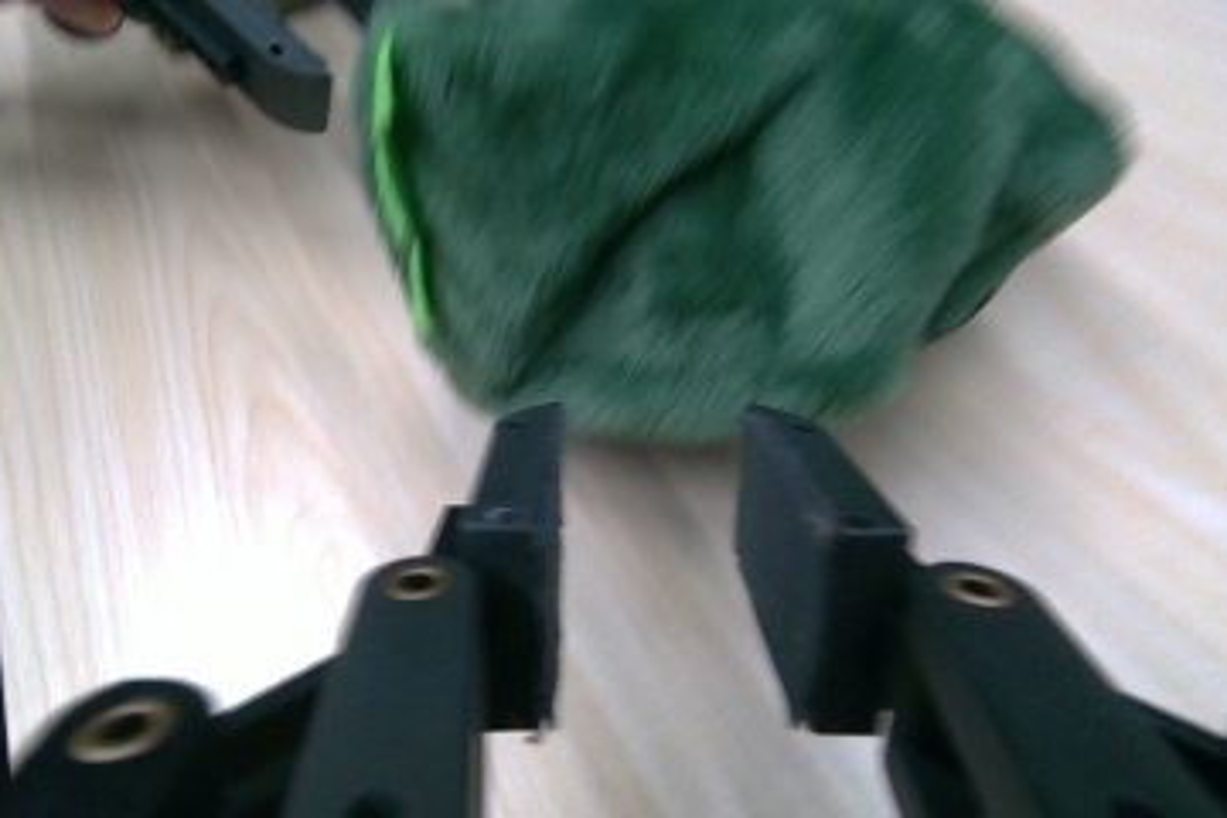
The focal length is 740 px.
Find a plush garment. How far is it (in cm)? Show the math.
Location: (717, 195)
Edges: (380, 221), (1071, 221)
Span in pixels = 1071 − 380 = 691 px
Actual span ≈ 13.7 cm
Distance = focal length × actual span ÷ span in pixels = 740 × 13.7 ÷ 691 = 14.7 cm
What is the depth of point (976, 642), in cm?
6.0
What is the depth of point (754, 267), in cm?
13.9
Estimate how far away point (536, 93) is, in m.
0.13
